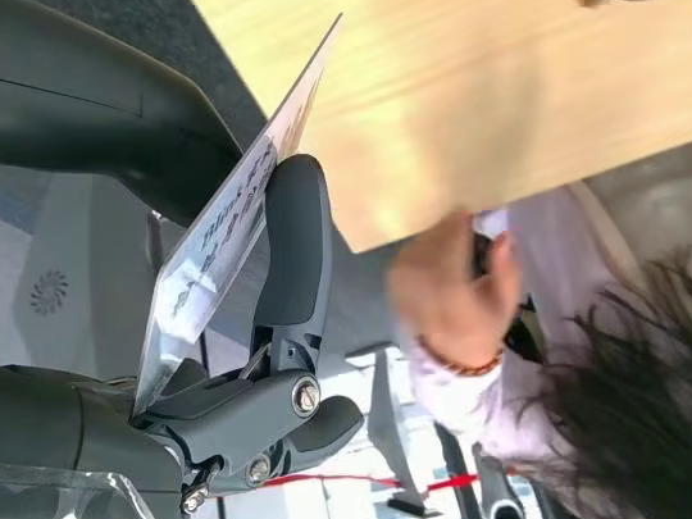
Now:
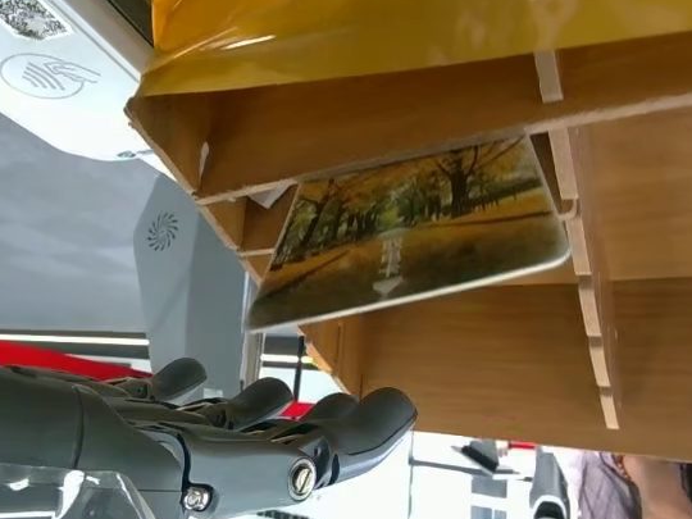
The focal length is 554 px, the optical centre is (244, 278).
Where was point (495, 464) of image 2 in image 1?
[422, 509]
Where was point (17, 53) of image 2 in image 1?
out of view
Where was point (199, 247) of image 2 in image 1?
[96, 299]
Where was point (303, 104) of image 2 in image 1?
out of view
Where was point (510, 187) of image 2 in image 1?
out of view
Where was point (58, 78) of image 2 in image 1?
out of view
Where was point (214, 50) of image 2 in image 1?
out of view
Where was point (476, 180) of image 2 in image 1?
out of view
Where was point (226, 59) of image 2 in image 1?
out of view
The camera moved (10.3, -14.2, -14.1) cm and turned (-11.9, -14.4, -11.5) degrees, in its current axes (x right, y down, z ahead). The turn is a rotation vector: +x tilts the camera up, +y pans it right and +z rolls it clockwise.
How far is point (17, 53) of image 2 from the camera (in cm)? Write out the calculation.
Match in image 1: out of view, so can't triangulate
Estimated depth ≈ 19.8 cm
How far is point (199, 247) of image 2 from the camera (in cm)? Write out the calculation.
Match in image 1: (96, 299)
Lens distortion: small
With the camera's turn undone = (96, 299) rotated by (11.9, 14.4, 11.5) degrees = (247, 169)
Parallax in y = 169 - 247 = -78 px
Pixels from centre = 169 - 278 = -109 px
Depth = (focal length · move down - pixels from centre · move ahead) / parallax = (554 · (-14.2) - (-109) · (-14.1)) / (-78) = (-7866.8 - 1536.9) / (-78) = -9403.7 / (-78) = 120.6 cm
